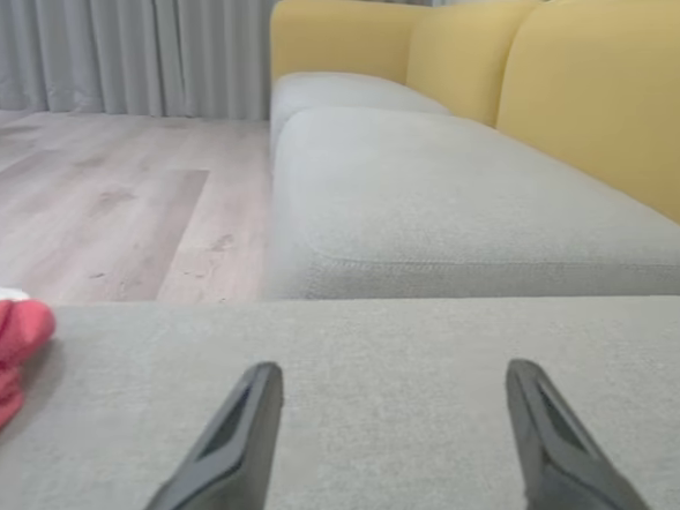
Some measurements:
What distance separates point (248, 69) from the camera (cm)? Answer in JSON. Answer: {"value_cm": 356.0}
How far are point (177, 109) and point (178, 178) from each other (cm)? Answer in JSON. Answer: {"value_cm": 151.6}
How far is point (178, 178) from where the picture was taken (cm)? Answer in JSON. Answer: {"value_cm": 222.8}
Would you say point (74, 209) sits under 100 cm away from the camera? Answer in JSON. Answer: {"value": false}
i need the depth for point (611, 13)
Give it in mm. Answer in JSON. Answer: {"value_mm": 1115}
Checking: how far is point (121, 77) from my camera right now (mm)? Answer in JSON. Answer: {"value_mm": 3489}
